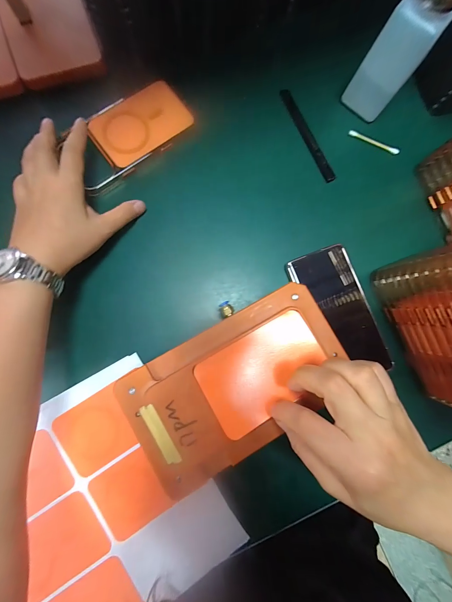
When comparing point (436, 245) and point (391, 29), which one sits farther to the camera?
point (436, 245)

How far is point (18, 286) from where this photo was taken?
8.13 inches

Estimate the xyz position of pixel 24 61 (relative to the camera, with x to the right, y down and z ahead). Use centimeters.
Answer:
(-24.2, -28.9, 30.4)

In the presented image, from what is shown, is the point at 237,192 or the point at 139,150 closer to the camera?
the point at 139,150

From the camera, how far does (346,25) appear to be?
0.330 meters

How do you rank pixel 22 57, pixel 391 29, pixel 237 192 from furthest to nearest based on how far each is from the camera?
pixel 237 192 > pixel 22 57 > pixel 391 29

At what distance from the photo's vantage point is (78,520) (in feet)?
0.956

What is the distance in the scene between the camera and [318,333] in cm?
23.5

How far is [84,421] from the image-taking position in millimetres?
271

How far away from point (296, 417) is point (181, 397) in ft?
0.313

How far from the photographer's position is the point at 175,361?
22.7 centimetres

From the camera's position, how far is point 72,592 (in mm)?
253

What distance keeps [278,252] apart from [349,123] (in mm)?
216

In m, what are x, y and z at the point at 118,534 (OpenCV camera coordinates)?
(-0.110, 0.239, 0.258)

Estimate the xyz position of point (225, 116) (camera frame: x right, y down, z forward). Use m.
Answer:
(-0.001, -0.303, 0.415)

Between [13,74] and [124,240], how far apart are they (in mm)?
221

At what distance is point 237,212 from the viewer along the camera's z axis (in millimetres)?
473

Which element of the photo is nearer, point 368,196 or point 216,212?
point 368,196

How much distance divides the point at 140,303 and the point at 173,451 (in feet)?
0.866

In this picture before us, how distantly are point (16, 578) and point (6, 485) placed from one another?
5.6cm

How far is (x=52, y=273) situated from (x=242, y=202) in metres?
0.343

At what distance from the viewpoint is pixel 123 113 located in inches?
11.81

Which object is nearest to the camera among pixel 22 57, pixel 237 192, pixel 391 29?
pixel 391 29
